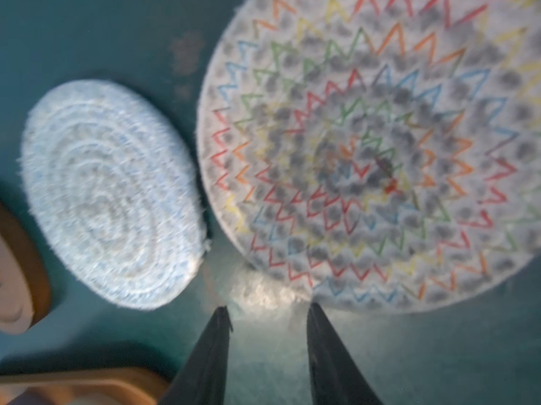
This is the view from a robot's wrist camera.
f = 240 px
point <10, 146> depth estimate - 13 cm.
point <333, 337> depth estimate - 8 cm.
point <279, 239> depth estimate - 9 cm.
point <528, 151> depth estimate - 6 cm.
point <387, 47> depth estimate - 6 cm.
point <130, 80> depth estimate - 9 cm.
